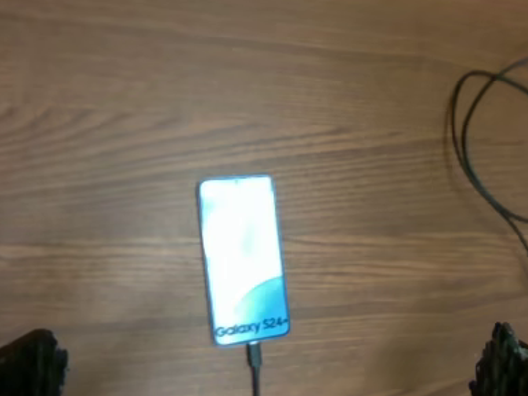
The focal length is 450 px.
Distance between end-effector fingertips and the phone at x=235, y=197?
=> 34.8 centimeters, roughly.
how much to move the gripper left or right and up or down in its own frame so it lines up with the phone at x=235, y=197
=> You'd move 4.1 centimeters to the left and 12.1 centimeters down.
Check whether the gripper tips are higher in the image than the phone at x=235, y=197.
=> No.
